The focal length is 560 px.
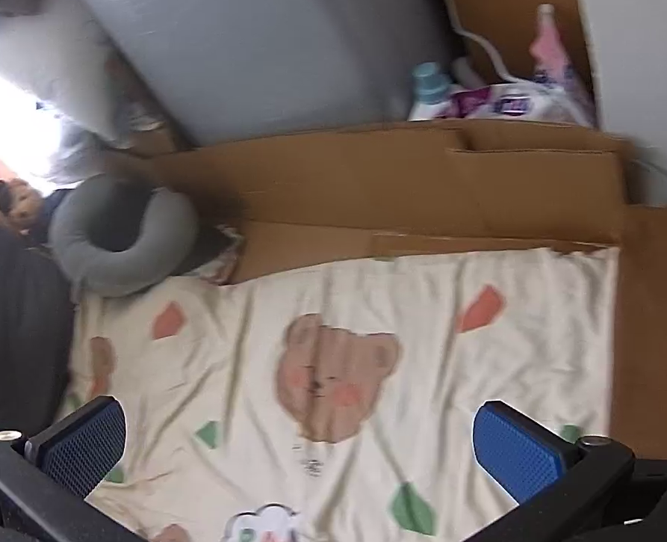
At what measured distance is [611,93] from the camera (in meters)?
0.563

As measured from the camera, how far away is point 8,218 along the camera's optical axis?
3.306ft

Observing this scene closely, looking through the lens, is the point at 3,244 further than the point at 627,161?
Yes

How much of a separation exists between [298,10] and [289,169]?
30.5 centimetres

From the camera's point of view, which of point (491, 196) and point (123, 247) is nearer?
point (491, 196)

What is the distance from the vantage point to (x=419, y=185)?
835 mm

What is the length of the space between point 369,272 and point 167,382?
0.398m

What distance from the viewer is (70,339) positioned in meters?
1.018

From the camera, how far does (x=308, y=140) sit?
86.6 centimetres

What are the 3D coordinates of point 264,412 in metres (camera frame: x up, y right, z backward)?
(-0.215, -0.105, -0.826)

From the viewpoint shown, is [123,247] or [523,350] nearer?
[523,350]

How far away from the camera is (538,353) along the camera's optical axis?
2.280ft

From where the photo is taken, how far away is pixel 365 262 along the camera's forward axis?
3.030 feet

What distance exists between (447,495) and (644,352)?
293 millimetres

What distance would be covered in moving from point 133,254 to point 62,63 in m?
0.378

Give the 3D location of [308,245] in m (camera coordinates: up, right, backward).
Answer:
(0.047, -0.047, -1.040)

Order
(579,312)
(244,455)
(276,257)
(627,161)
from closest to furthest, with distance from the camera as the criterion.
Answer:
(627,161) < (579,312) < (244,455) < (276,257)

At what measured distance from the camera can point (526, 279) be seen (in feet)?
2.505

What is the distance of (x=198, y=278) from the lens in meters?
1.028

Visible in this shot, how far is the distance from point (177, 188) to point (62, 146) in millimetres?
255

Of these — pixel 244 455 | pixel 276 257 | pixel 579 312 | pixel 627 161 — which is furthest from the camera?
pixel 276 257

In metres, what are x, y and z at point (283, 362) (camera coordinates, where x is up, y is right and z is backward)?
(-0.144, -0.078, -0.865)

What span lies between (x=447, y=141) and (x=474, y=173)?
0.058 meters
